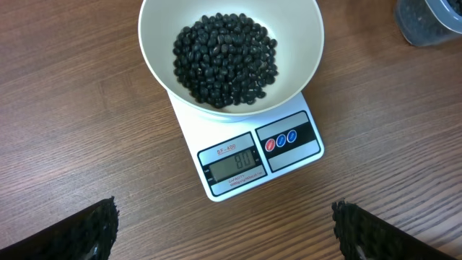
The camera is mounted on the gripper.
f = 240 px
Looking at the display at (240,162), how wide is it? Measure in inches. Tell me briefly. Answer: To grasp the display at (240,162), the gripper must open about 0.8 inches.
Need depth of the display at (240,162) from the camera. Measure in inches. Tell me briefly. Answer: The z-distance from the camera to the display at (240,162) is 10.7 inches.
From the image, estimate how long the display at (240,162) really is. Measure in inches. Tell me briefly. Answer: From one end to the other, the display at (240,162) is roughly 2.0 inches.
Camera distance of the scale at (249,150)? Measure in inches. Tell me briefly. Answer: Measured from the camera, the scale at (249,150) is 10.8 inches away.
